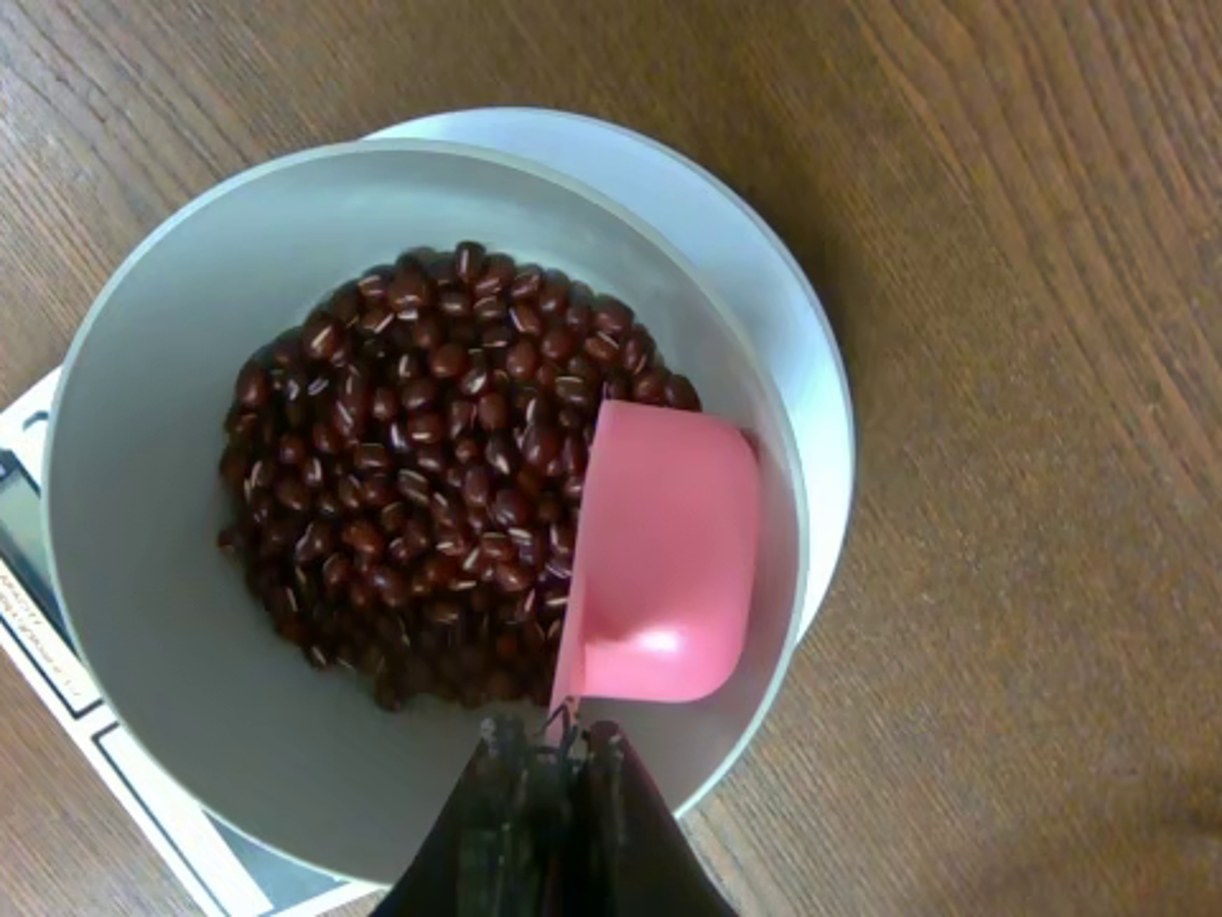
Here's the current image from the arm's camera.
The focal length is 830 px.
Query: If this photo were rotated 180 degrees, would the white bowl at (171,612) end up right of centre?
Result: Yes
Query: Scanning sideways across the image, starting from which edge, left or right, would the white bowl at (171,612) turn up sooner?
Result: Left
